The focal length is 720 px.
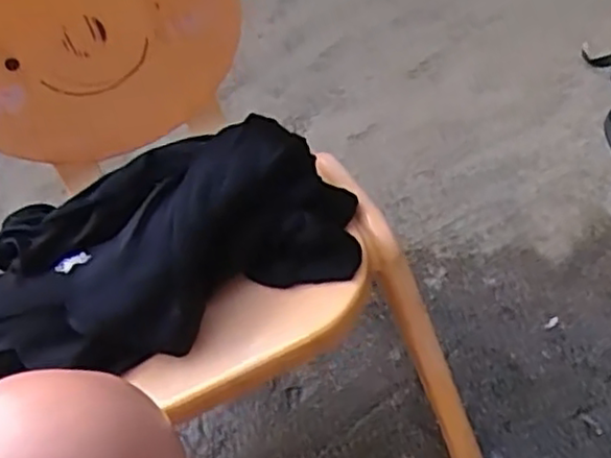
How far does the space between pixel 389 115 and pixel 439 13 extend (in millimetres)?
211

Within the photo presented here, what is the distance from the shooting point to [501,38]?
110.5 centimetres

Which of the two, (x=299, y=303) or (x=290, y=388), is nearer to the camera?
(x=299, y=303)

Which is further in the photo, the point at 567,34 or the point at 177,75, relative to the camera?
the point at 567,34

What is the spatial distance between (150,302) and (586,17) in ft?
2.86

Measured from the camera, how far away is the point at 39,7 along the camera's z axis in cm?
60.2

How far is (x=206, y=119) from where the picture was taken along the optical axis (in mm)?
699

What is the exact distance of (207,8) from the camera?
644mm

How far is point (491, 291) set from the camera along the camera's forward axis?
87.3 cm

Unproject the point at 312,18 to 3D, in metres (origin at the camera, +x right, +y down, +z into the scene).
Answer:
(0.013, -0.364, 1.241)

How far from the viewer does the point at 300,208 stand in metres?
0.57

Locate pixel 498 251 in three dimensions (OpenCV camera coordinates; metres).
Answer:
(0.242, 0.029, 0.900)

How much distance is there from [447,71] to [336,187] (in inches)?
22.49

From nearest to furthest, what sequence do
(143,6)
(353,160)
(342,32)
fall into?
(143,6) < (353,160) < (342,32)

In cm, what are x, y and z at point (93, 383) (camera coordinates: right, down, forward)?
(-11.2, 8.2, 38.8)

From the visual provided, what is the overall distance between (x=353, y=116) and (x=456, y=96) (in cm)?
15.6

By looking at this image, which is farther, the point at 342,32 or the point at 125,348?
the point at 342,32

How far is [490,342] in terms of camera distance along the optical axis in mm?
836

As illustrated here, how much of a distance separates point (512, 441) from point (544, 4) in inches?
27.43

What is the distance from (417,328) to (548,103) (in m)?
0.51

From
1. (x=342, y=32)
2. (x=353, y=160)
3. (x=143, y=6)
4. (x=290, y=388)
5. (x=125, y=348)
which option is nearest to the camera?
(x=125, y=348)

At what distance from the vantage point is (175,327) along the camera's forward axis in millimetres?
535

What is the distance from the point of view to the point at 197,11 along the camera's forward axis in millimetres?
644
